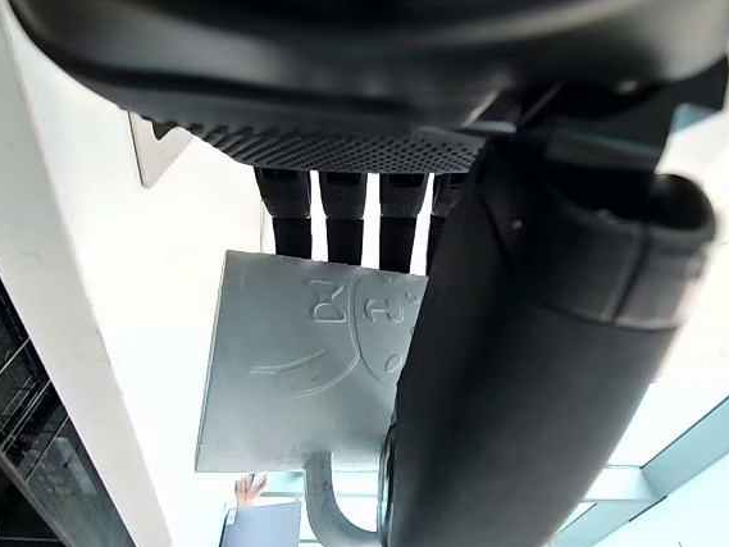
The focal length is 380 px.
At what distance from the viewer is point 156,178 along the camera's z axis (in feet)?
0.82

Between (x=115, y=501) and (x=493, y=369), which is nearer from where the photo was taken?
(x=493, y=369)

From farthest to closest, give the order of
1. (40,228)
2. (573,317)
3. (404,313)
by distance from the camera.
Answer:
(40,228) → (404,313) → (573,317)

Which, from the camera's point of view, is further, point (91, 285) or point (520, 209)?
point (91, 285)

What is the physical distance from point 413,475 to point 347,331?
58 mm

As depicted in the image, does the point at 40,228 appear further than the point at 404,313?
Yes

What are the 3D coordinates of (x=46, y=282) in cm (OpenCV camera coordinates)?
(-15.0, 0.4, 18.8)

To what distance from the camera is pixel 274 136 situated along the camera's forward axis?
0.08m

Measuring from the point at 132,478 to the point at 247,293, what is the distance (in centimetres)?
29.1

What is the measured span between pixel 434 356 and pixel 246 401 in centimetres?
6.6

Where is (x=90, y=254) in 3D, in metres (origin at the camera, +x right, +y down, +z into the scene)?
(-0.132, -0.009, 0.191)

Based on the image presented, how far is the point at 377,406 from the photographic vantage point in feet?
0.36

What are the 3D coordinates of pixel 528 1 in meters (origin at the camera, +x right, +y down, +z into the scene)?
(0.016, -0.026, 0.037)

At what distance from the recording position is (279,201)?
0.13m

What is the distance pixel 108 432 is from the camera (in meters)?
0.27

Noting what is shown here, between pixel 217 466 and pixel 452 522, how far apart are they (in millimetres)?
67

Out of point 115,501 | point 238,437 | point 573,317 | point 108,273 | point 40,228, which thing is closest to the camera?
point 573,317

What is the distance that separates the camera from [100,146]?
18.8cm

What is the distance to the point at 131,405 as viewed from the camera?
260mm

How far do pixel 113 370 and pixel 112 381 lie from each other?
0.01m

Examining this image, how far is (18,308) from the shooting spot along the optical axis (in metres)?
0.20

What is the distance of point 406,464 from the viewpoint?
6.2 cm

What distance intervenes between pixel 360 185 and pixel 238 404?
7.3 cm
